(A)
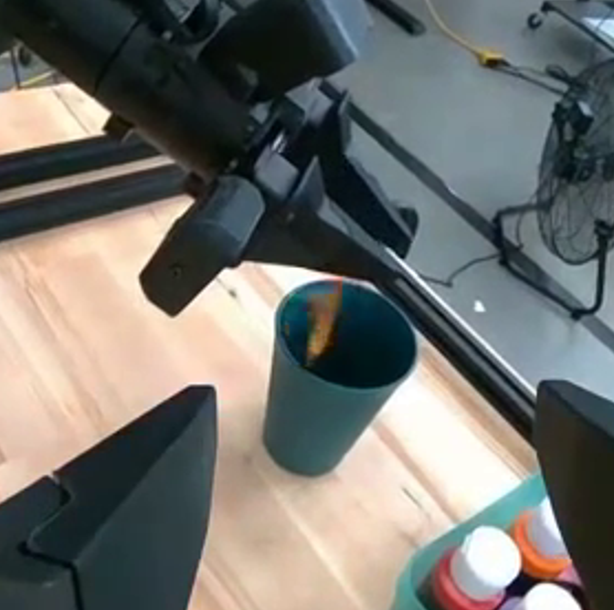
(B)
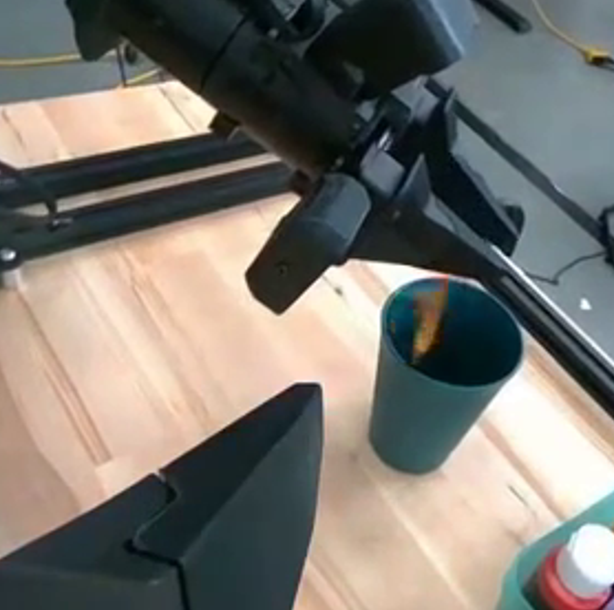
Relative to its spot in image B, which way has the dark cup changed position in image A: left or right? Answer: left
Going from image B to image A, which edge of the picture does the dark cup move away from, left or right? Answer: right
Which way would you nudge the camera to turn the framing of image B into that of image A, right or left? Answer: right
